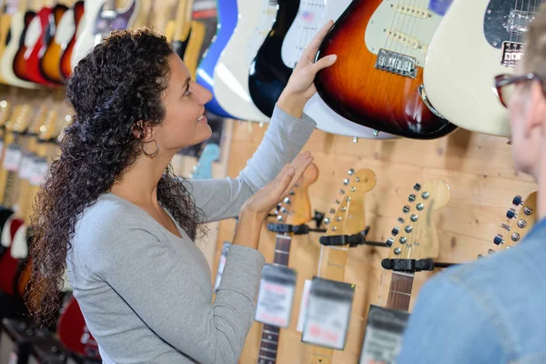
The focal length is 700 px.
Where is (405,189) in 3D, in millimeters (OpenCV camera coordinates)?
(334, 20, 1778)

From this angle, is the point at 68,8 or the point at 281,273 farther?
the point at 68,8

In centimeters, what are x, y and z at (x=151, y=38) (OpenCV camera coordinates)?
(-23, -27, 134)

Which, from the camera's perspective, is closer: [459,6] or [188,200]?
[459,6]

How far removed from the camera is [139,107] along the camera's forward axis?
1.30 metres

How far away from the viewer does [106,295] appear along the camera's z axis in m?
1.22

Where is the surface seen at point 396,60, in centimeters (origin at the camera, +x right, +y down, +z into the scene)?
(24, -24, 140)

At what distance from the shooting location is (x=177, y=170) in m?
2.80

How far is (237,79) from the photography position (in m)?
1.86

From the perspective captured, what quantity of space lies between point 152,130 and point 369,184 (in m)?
0.59

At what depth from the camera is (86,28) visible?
286 centimetres

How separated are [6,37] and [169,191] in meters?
2.44

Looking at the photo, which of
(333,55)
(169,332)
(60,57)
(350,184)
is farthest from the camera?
(60,57)

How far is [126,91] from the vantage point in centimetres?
128

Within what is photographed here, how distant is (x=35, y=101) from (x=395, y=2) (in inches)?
112

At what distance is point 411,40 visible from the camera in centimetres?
140

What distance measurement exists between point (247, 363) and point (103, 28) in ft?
4.64

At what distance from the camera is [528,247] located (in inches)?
25.7

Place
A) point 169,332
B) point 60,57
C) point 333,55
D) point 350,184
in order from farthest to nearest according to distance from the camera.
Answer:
point 60,57, point 350,184, point 333,55, point 169,332

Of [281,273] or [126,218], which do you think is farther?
[281,273]

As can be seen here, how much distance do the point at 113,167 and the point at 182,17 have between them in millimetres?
1453

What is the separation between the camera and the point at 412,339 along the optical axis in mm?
671

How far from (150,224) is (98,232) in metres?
0.10
